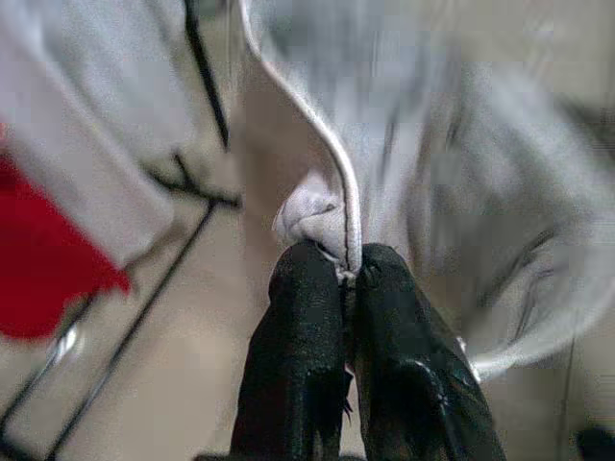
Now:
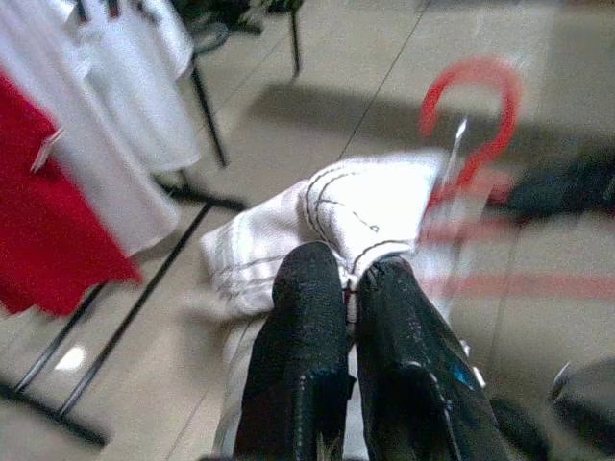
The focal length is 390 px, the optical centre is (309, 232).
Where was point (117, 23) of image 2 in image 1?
out of view
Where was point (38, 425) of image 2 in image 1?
out of view
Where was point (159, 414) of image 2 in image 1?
out of view
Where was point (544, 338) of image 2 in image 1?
out of view
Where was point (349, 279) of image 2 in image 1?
moved
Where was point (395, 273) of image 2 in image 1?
on the gripper
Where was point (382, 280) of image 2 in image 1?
on the gripper
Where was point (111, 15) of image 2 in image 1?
out of view
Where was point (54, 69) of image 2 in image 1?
out of view
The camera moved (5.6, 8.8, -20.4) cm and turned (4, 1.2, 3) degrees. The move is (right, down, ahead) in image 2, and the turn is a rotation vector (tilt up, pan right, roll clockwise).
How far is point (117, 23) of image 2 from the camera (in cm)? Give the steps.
Match in image 1: out of view, so can't triangulate
Depth by eye: about 70.3 cm
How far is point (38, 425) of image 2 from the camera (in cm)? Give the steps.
Match in image 1: out of view, so can't triangulate
Depth by eye: about 85.2 cm
